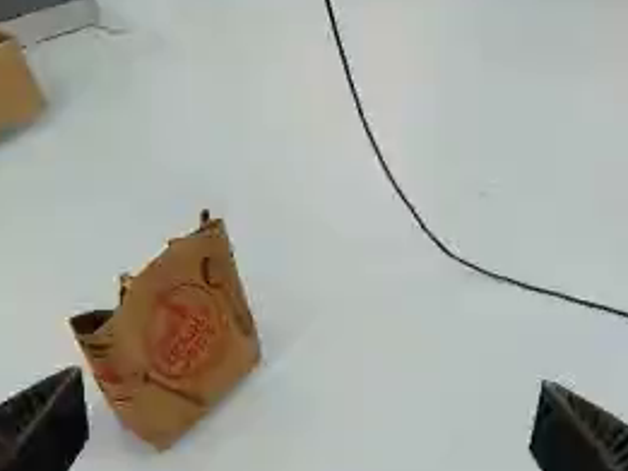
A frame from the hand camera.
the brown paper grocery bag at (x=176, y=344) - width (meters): 0.352
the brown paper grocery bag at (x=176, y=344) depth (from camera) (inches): 45.0
